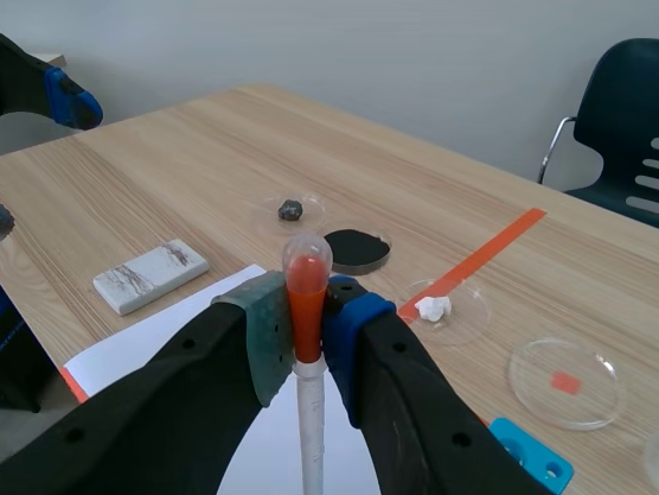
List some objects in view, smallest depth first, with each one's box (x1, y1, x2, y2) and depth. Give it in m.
1. blue plastic part: [321, 292, 396, 427]; 0.103 m
2. blue plastic part: [44, 66, 103, 129]; 0.247 m
3. orange tape strip: [59, 367, 89, 404]; 0.387 m
4. clear petri dish: [508, 338, 625, 431]; 0.391 m
5. orange tape strip: [551, 372, 582, 395]; 0.393 m
6. white crumpled lump: [415, 297, 452, 323]; 0.443 m
7. clear petri dish: [397, 279, 492, 345]; 0.453 m
8. orange tape strip: [398, 209, 545, 323]; 0.485 m
9. black powder dish: [324, 224, 391, 277]; 0.524 m
10. dark gray rock: [277, 199, 303, 222]; 0.565 m
11. clear petri dish: [252, 192, 325, 236]; 0.578 m

